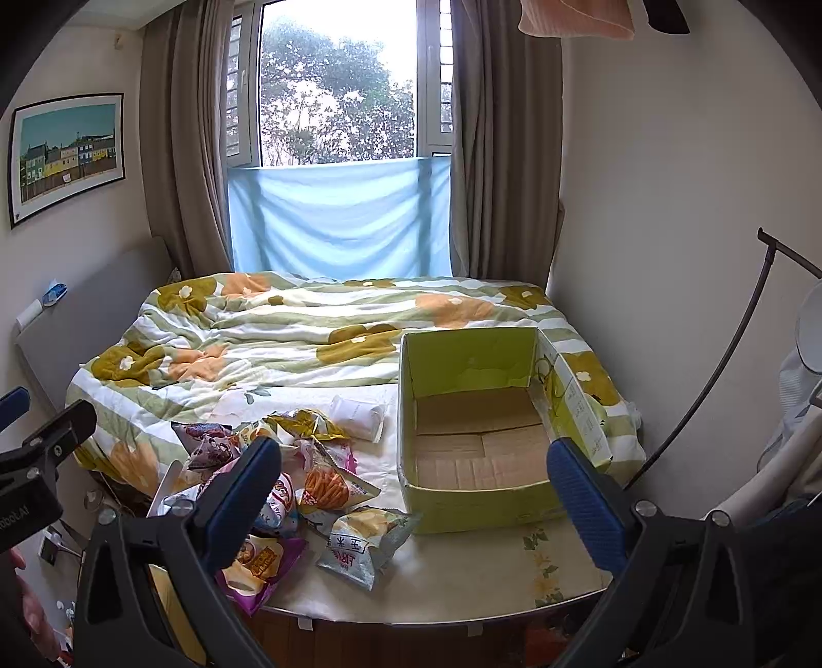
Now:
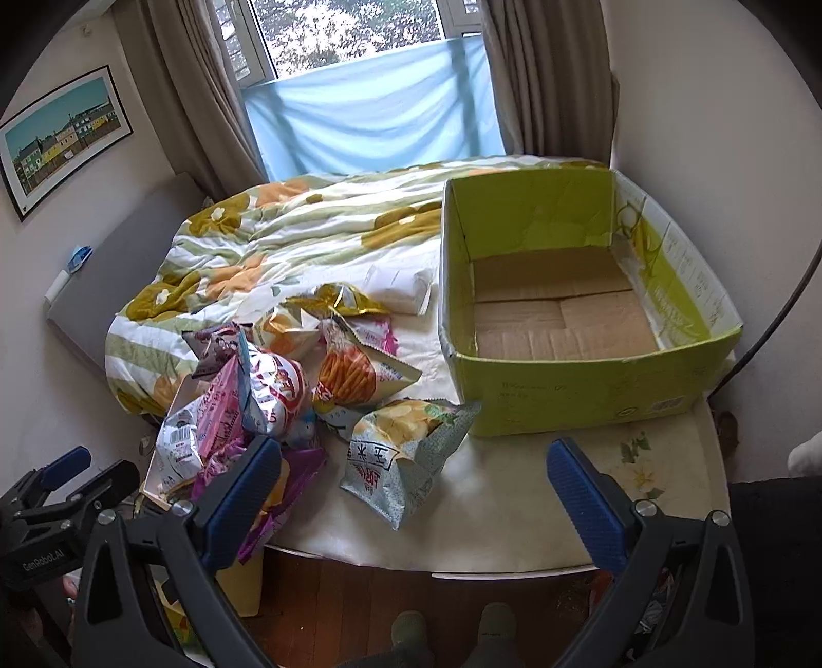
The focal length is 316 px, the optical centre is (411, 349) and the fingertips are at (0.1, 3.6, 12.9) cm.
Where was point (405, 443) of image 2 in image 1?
[372, 537]
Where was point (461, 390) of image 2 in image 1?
[409, 505]
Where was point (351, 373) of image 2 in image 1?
[330, 488]
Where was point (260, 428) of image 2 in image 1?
[268, 522]
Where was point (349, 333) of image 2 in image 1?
[326, 457]
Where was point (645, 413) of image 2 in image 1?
[539, 517]
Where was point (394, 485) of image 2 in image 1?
[367, 563]
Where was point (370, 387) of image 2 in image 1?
[343, 498]
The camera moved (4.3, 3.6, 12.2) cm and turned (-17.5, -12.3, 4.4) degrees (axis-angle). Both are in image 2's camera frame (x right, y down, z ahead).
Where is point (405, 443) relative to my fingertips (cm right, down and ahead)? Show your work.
In image 1: (372, 537)
Lens distortion: too large to triangulate
Depth ~ 22.1 cm
Right of the camera ~ -0.4 cm
Down from the camera ~ 6.8 cm
From the fingertips = (right, down, depth) - fingertips = (-0.4, 6.8, 22.1) - (0.1, 3.6, 12.9) = (-0.5, 3.2, 9.2) cm
Would the fingertips close on that exact spot? no
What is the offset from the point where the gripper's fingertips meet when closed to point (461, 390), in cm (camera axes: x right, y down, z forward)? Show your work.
In image 1: (409, 505)
Lens distortion: small
With the camera's turn undone = (409, 505) rotated by (17.5, 12.3, -4.4) degrees = (483, 397)
Parallax in x = 483 - 461 = 22 px
Pixels from centre = 483 - 411 = 72 px
Depth = (focal length * move right - pixels from centre * move ahead) / parallax = (316 * 4.3 - 72 * 12.2) / 22 = (1358.8 - 878.4) / 22 = 480.4 / 22 = 21.8 cm
Right of the camera = (x - centre x) * depth / focal length = (461 - 411) * 21.8 / 316 = 3.4 cm
Down from the camera = (y - centre y) * depth / focal length = (390 - 349) * 21.8 / 316 = 2.8 cm
From the fingertips = (right, down, depth) - fingertips = (3.4, 2.8, 21.8) - (0.1, 3.6, 12.9) = (3.3, -0.8, 8.9) cm
Would the fingertips close on that exact spot? no
